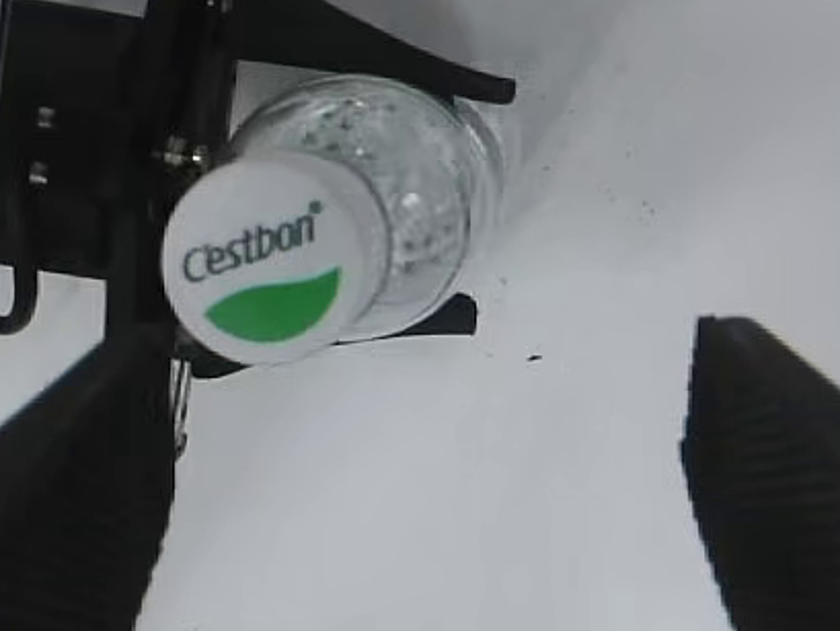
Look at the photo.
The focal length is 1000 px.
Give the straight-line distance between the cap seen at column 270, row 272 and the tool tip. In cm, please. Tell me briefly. roughly 3.9 cm
